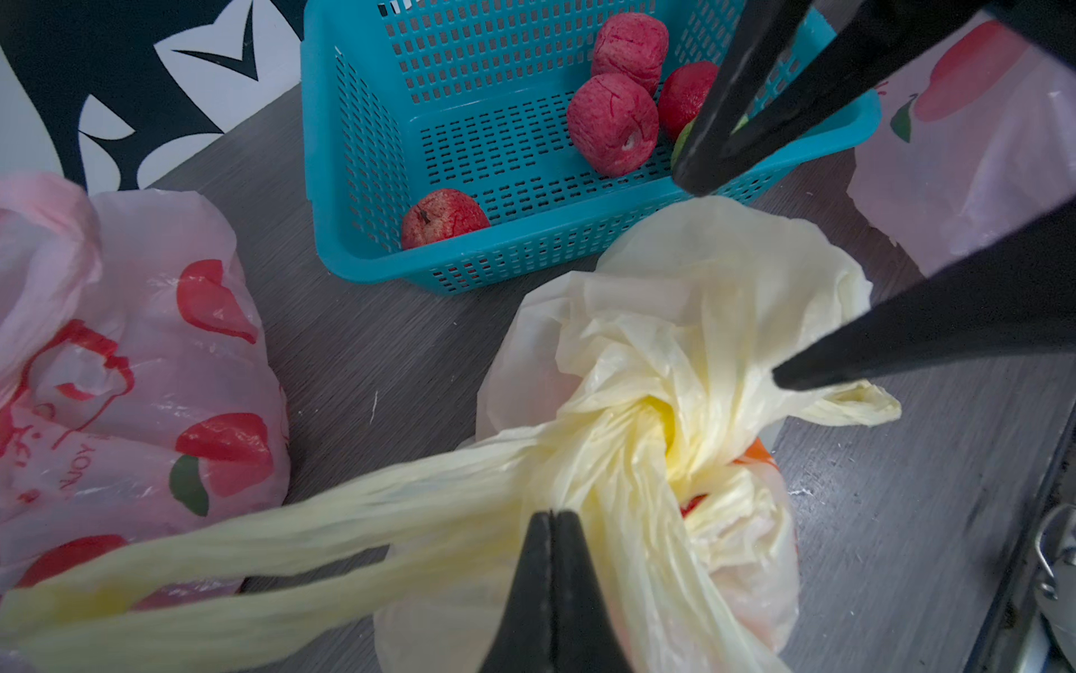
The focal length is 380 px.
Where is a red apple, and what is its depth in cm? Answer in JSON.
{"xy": [446, 216], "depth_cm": 26.1}
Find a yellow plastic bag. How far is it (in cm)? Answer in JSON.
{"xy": [667, 419], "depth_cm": 10.8}
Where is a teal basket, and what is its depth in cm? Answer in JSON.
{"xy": [439, 87], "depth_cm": 36.8}
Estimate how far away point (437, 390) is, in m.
0.286
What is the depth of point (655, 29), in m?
0.328
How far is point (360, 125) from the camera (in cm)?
29.4
